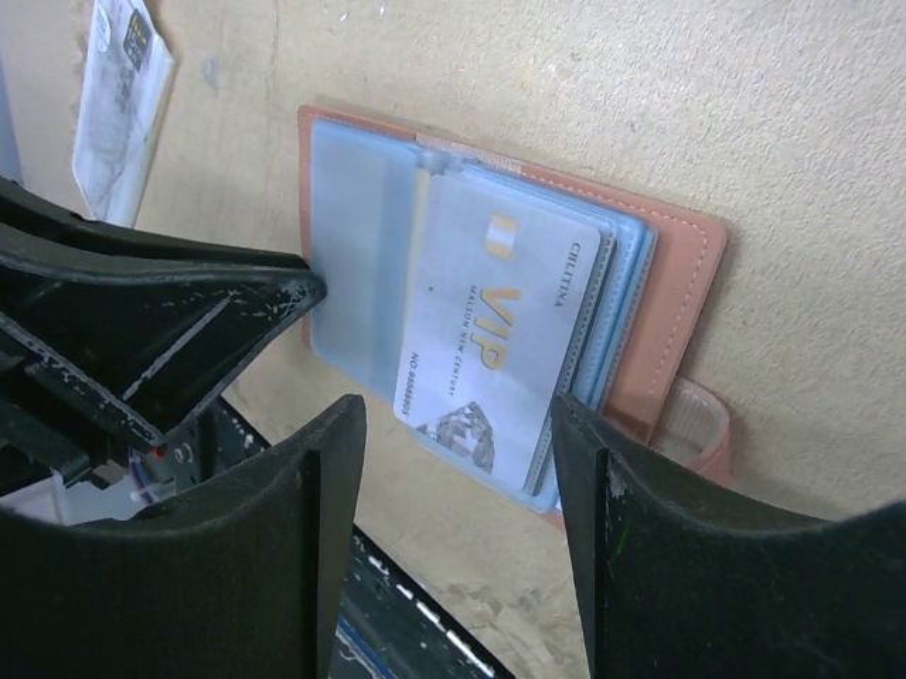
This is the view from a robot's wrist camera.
Input: Please report the distance between the lens and the pale VIP credit card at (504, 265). I need it in cm. Use a full sentence.
Output: From the lens, the pale VIP credit card is about 15.5 cm away.
Input: so is the pale VIP credit card left of the tool tip or what
Output: No
